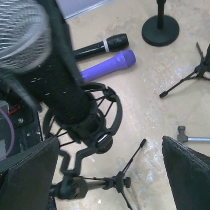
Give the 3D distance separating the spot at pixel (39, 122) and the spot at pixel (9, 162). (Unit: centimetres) about 48.7 centimetres
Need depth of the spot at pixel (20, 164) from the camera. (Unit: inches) about 3.5 inches
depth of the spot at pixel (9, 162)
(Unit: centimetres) about 9.0 centimetres
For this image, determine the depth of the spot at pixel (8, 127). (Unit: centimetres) about 56.8 centimetres
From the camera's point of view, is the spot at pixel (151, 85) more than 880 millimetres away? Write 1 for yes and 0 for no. 0
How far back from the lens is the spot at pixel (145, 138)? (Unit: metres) about 0.470 metres
